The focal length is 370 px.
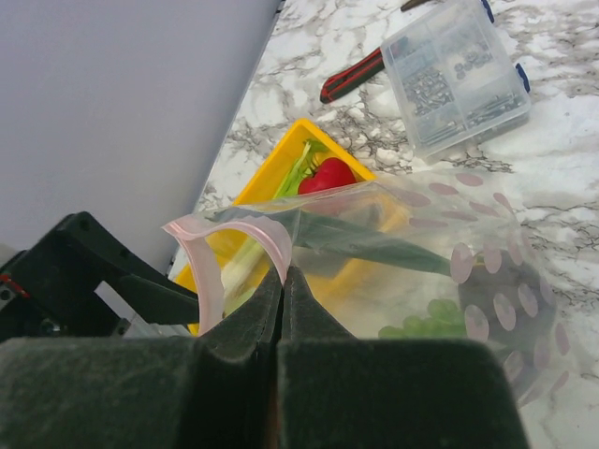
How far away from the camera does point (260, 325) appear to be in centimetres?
8.7

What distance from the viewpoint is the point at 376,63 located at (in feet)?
1.856

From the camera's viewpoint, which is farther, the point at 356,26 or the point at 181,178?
the point at 181,178

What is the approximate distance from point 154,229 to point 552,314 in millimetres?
700

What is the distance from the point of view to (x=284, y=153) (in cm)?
58.5

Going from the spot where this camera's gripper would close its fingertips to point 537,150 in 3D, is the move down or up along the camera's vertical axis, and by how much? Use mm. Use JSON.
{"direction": "up", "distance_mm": 106}

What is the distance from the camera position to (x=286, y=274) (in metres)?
0.131

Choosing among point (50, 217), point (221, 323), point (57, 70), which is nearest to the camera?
point (221, 323)

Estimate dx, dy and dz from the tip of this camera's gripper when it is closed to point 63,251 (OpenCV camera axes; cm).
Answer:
(-15.3, -0.3, 9.3)

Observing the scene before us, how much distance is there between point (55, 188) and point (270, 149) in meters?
0.376

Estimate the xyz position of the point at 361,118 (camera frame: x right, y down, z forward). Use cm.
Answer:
(9.4, -16.9, 57.4)

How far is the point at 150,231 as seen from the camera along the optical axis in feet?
2.522

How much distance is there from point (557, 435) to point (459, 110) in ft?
1.192

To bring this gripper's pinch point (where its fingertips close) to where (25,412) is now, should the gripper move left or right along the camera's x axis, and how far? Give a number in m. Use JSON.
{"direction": "left", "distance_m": 0.017}

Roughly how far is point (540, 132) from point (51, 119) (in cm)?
70.7

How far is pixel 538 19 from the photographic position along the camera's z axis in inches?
17.75

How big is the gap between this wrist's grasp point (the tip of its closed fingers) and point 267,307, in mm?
50

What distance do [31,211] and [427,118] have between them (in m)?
0.642

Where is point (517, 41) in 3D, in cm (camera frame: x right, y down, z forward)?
(27.2, -23.4, 45.9)

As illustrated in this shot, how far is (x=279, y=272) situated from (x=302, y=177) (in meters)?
0.460

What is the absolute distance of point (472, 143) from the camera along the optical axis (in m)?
0.459

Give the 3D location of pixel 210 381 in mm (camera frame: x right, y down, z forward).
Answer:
(-10, 17, 41)

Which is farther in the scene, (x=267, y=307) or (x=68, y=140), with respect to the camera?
(x=68, y=140)

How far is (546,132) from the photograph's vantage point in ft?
1.351

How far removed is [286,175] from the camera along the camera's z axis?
603 mm

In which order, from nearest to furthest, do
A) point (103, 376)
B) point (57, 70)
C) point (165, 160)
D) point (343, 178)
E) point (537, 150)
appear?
point (103, 376) < point (537, 150) < point (343, 178) < point (57, 70) < point (165, 160)

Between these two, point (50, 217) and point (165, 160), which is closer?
point (50, 217)
